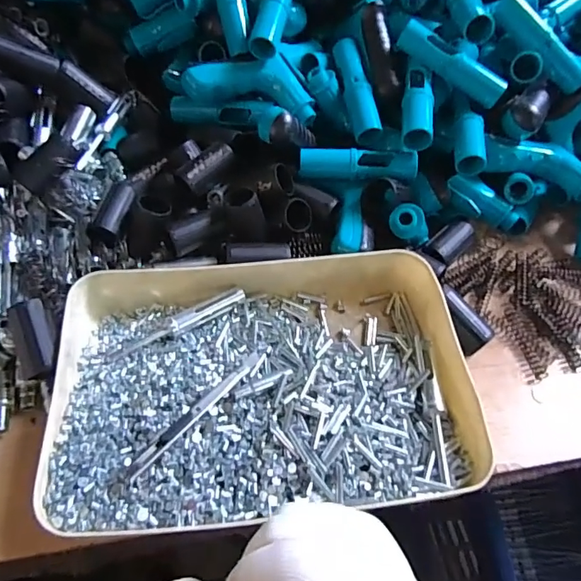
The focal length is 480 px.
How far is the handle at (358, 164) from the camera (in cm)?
49.9
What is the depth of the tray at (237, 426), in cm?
40.7
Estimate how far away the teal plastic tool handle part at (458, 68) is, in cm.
50.6
